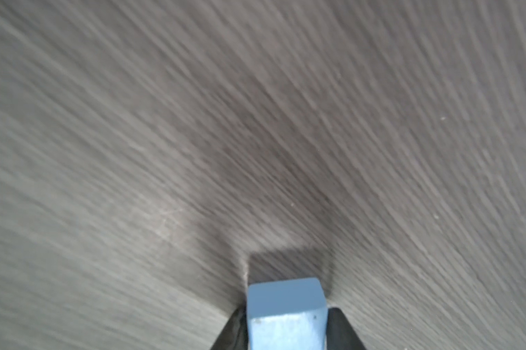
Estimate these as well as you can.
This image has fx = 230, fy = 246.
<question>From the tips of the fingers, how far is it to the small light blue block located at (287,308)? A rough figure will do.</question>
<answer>About 2 centimeters.</answer>
